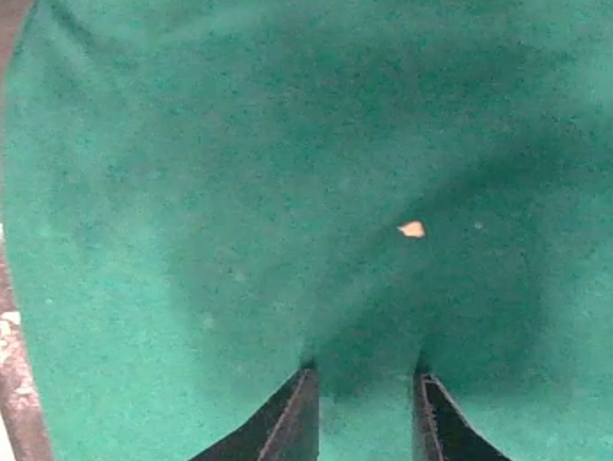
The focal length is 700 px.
Q: Pixel column 36, row 110: how much farther than pixel column 488, row 197? Answer in a sentence.
A: Pixel column 36, row 110 is 3.0 cm farther back.
Q: Quick one: depth of pixel column 310, row 273? Answer in a sentence.
A: It's 15.3 cm away.
Q: What's the distance from my viewpoint to pixel column 403, row 208? Answer in a sentence.
A: It's 14.5 cm away.
Q: how far away is pixel column 181, row 282 from the camera in this shot
Answer in a sentence.
A: That's 16.1 cm.
Q: What's the range from the camera to pixel column 383, row 334? Answer in a sentence.
A: I'd say 15.4 cm.
Q: Pixel column 339, row 195 is how far from the camera? Answer in a sentence.
A: Its depth is about 14.7 cm.
Q: Give the 3D distance separating pixel column 403, row 208 and pixel column 339, row 195. Tell me briefly.
A: Straight line: 1.4 cm.
Q: I'd like to know the distance between pixel column 488, row 197 and pixel column 181, row 282. Tell me briefly.
A: Somewhere around 7.1 cm.
